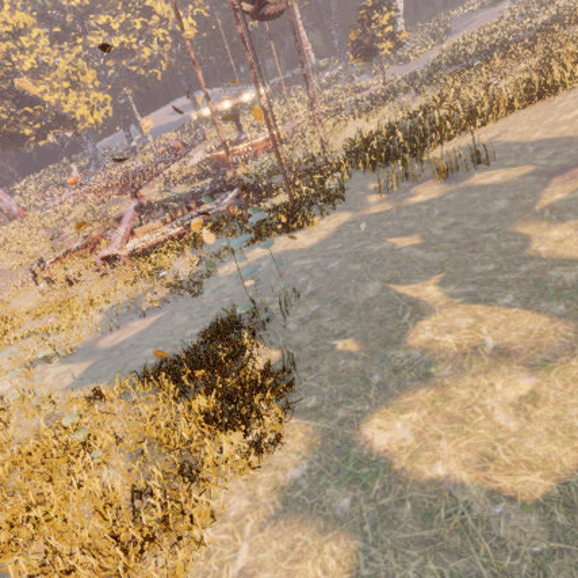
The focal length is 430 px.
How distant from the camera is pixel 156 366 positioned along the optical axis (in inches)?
361

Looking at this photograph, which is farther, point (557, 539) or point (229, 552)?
point (229, 552)

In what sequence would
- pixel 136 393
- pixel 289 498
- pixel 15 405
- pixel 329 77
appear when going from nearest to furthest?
1. pixel 289 498
2. pixel 136 393
3. pixel 15 405
4. pixel 329 77

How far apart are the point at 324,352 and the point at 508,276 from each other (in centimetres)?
397

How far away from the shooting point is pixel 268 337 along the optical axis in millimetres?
8994

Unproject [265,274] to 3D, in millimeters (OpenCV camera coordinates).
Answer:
(-686, -377, 13267)

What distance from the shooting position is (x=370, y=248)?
12.2 meters

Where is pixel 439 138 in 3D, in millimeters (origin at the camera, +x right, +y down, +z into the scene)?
(6973, -6794, 21045)

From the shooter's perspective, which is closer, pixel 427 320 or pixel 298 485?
pixel 298 485

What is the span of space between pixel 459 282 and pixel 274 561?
6.58m

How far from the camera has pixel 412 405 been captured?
6.26 meters

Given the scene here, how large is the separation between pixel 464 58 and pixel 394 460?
131ft

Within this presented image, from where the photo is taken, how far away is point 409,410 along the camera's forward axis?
6.17m

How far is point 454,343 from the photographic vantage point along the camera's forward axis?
7277 mm

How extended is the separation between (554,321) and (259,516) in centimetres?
555

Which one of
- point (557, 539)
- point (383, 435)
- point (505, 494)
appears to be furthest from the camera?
point (383, 435)

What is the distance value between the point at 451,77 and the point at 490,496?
3449 centimetres

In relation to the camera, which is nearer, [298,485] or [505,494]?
[505,494]

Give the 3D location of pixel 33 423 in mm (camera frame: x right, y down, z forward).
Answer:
(-5676, 3004, 9384)

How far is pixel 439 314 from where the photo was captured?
8.18m

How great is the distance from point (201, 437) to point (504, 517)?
463 centimetres

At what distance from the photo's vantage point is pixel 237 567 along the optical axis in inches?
187

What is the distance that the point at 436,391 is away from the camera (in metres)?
6.35
